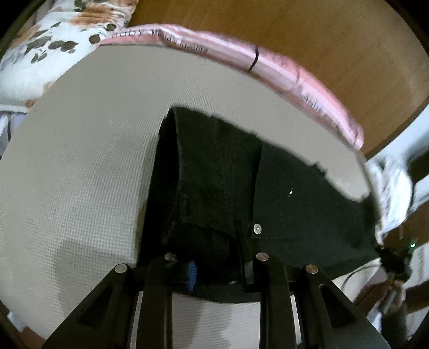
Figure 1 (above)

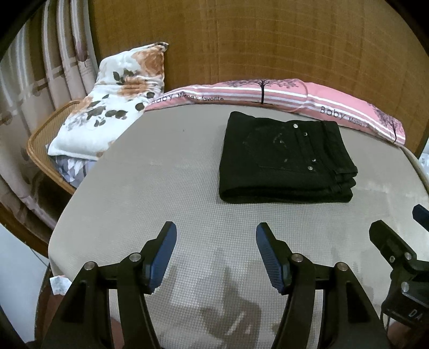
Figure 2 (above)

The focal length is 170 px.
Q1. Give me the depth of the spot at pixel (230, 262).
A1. 0.199 metres.

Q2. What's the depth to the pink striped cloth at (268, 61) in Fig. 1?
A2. Around 0.349 metres.

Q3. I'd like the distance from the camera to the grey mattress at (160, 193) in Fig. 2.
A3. It's about 0.281 metres away.

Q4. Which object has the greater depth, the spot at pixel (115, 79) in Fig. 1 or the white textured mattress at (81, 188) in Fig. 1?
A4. The spot at pixel (115, 79) in Fig. 1 is more distant.

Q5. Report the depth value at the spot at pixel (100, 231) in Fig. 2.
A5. I'd estimate 0.229 metres.

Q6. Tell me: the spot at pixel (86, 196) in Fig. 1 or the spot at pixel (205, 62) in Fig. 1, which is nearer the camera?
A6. I'd say the spot at pixel (86, 196) in Fig. 1.

